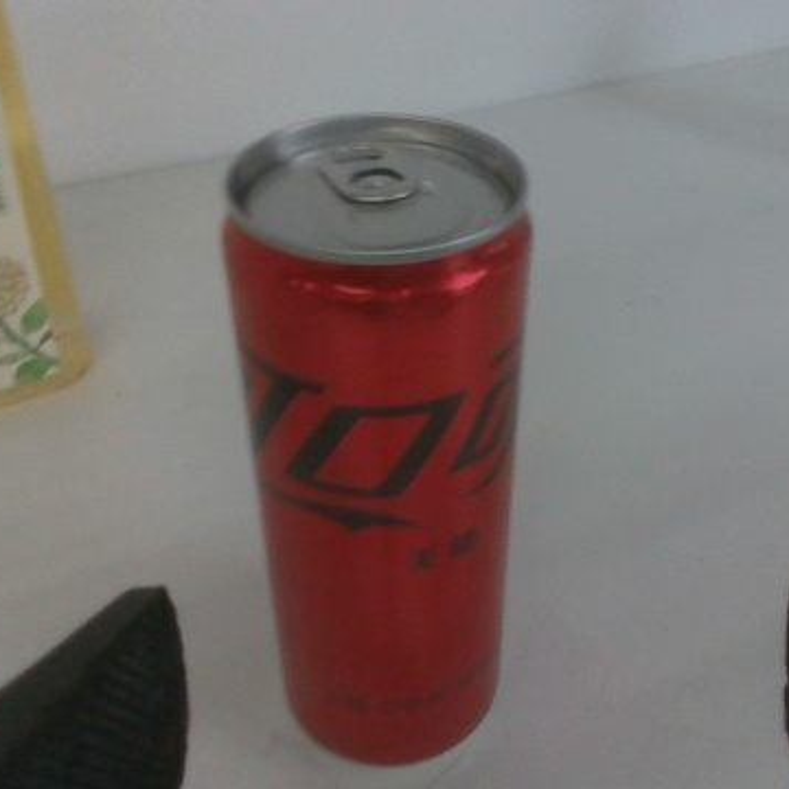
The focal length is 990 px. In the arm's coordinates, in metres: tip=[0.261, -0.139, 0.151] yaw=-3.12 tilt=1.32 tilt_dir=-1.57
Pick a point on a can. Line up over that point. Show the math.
Can: at (375, 441)
Going straight down, the gripper lands: below the image
Error right in the image ≈ -0.018 m
Error up in the image ≈ 0.062 m
Image right, in the arm's axes = (cos(yaw), sin(yaw)) = (cos(-3.12), sin(-3.12)) = (-1.000, -0.022)
Image up, in the arm's axes = (-sin(yaw), cos(yaw)) = (0.022, -1.000)
Move = error right × image right + error up × image up = -0.018 × (-1.000, -0.022) + 0.062 × (0.022, -1.000) = (0.019, -0.062) m
New position = tip + move = (0.261, -0.139) + (0.019, -0.062) = (0.280, -0.201) m
Length of the move = √(0.019² + (-0.062)²) = 0.065 m
Lined up to begin with (within 0.02 m)? 0.065 ≥ 0.02, so no
